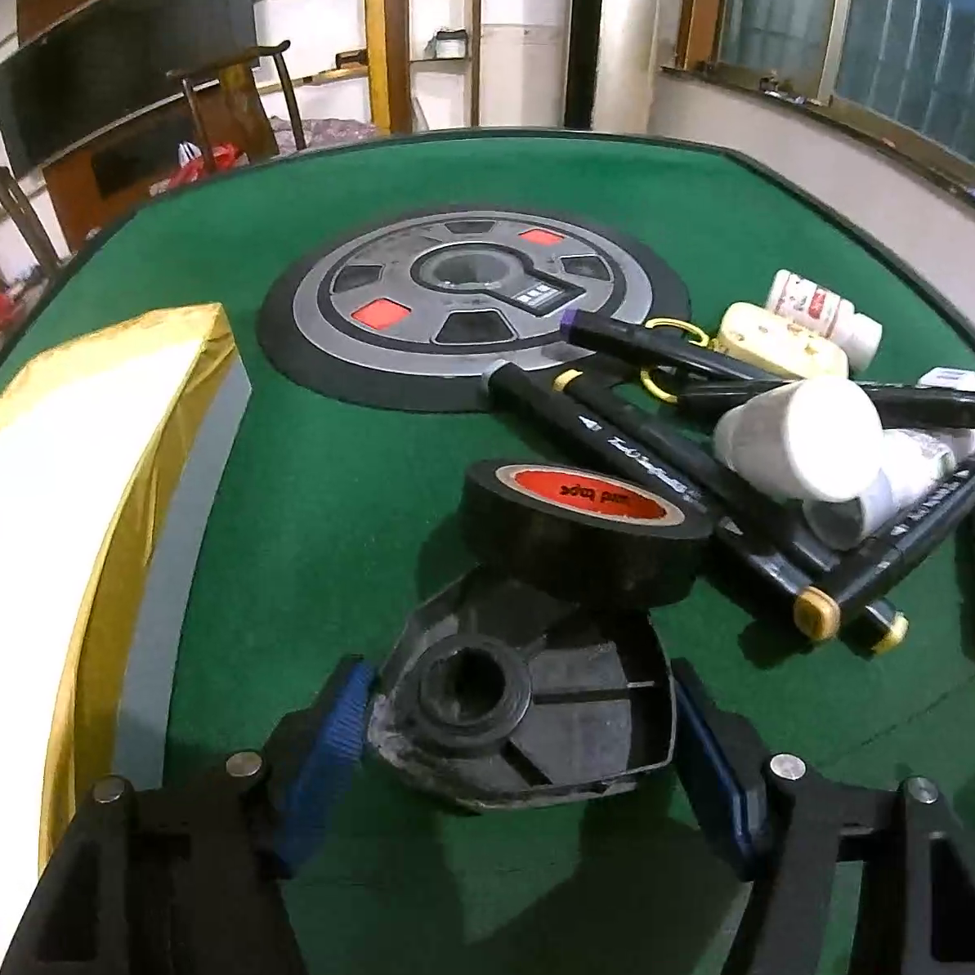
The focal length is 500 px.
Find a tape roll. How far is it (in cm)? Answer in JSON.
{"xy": [587, 537], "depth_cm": 9.7}
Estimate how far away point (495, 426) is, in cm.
17.6
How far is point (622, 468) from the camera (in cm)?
15.0
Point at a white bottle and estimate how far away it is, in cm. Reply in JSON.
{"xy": [796, 297], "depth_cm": 20.5}
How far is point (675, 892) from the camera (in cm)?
9.3
